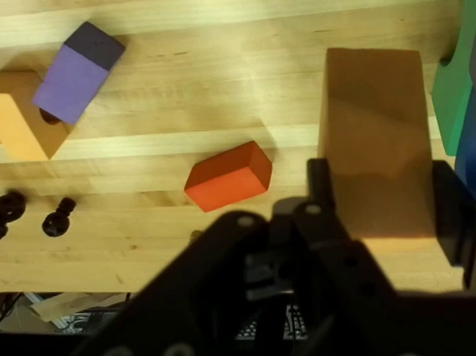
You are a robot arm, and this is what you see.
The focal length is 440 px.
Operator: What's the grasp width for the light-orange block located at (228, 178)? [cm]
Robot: Approx. 4.9 cm.
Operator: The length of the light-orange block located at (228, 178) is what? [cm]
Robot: Approx. 8.4 cm.
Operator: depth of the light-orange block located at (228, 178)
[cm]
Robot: Approx. 40.3 cm.
